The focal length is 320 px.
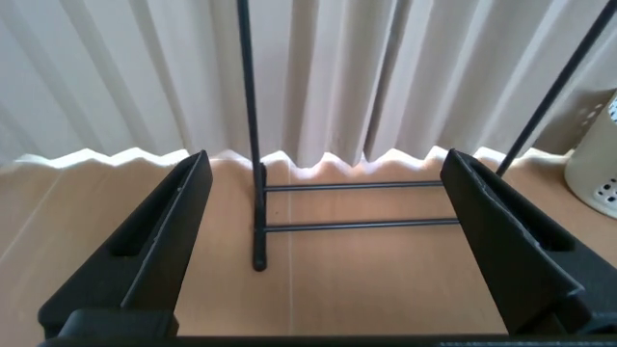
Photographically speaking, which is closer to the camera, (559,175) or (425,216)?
(425,216)

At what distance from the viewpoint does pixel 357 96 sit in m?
0.982

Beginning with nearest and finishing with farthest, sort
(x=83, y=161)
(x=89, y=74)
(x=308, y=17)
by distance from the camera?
(x=308, y=17), (x=89, y=74), (x=83, y=161)

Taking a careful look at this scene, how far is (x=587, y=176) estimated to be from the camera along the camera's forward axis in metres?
1.072

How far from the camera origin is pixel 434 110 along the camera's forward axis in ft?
3.370

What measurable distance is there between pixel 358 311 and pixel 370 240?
22.8 cm

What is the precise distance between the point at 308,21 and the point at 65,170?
103.7 centimetres

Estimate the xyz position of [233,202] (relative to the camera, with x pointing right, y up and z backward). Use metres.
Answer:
(-0.246, -0.103, -1.076)

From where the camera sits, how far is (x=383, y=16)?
31.39 inches

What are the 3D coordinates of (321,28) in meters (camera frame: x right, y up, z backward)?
(0.041, 0.379, -0.829)

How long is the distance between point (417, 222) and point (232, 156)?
27.60 inches

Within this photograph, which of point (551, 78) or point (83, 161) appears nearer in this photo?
point (551, 78)

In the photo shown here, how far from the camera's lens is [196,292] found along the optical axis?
0.849 metres

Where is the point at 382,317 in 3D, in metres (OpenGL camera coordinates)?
(0.198, -0.377, -0.816)

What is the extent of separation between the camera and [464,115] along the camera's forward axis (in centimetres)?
110.4

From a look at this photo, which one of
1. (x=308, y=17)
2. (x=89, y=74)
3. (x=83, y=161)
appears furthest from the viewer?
(x=83, y=161)

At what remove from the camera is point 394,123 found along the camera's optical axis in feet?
3.553

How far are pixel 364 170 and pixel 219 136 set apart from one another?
1.804ft

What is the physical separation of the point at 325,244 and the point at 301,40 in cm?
59.1

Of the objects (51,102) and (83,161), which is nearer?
(51,102)

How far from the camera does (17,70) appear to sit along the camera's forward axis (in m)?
0.904

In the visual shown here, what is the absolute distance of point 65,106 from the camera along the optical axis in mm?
1008

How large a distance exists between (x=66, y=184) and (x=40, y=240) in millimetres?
240
